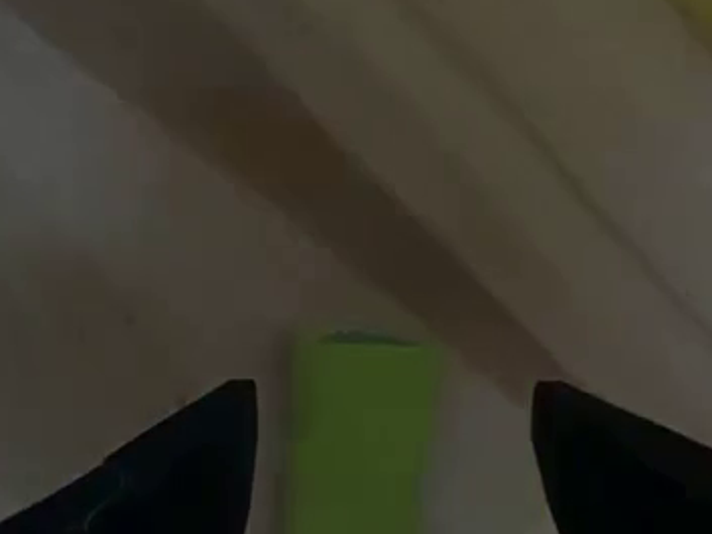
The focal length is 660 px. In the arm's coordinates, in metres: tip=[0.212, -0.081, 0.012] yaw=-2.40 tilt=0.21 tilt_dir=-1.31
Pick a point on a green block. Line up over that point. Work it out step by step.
Green block: pixel (358, 470)
Spot straight below the gripper: (380, 368)
Offset right in the image ~ -0.004 m
Offset up in the image ~ -0.021 m
Image right, in the arm's axes = (cos(yaw), sin(yaw)) = (cos(-2.40), sin(-2.40)) = (-0.737, -0.675)
Image up, in the arm's axes = (-sin(yaw), cos(yaw)) = (0.675, -0.737)
Move = offset right * image right + offset up * image up = -0.004 * (-0.737, -0.675) + (-0.021) * (0.675, -0.737) = (-0.011, 0.018) m
New position = tip + move = (0.212, -0.081) + (-0.011, 0.018) = (0.201, -0.063) m
Distance to move = sqrt((-0.011)**2 + 0.018**2) = 0.021 m
Already lined up (within 0.02 m)? 0.021 >= 0.02, so no
